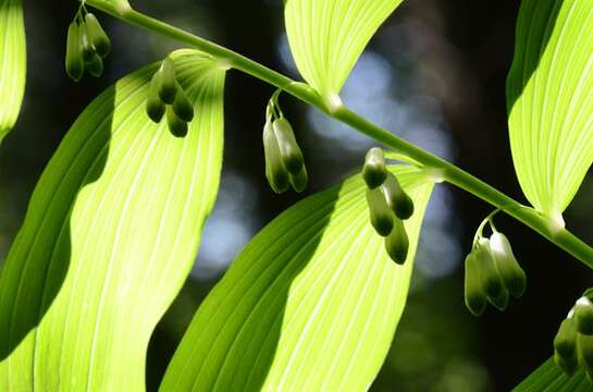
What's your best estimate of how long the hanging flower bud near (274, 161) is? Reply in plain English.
1.7 cm.
